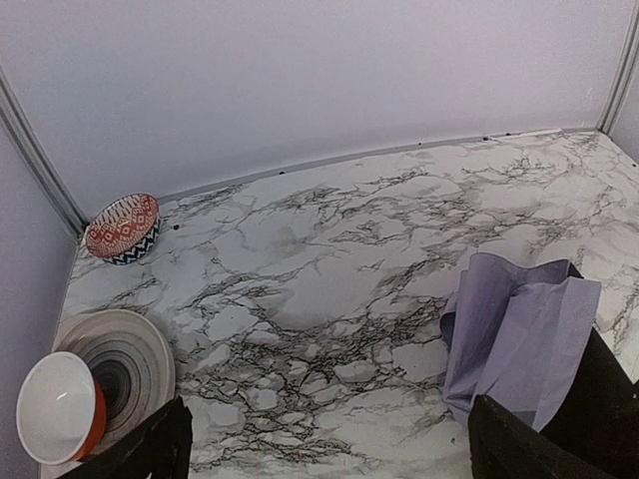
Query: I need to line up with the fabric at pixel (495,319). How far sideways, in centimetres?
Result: right by 15.9 centimetres
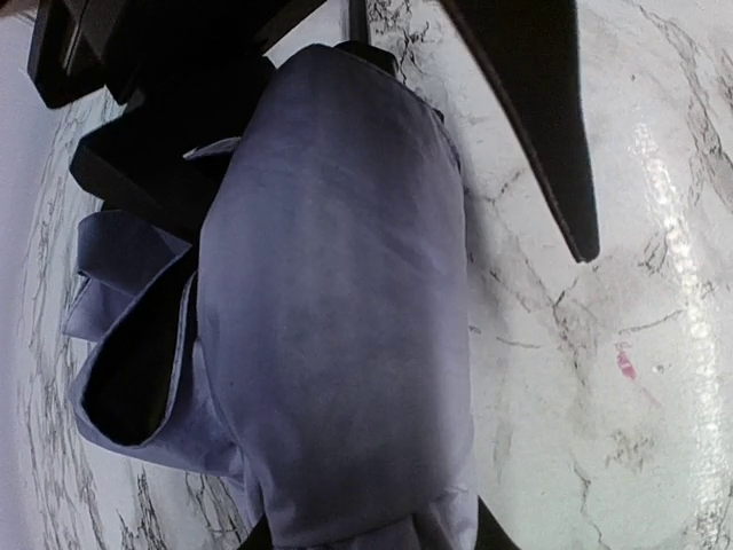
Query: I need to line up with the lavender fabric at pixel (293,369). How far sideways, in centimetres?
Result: left by 1.3 centimetres
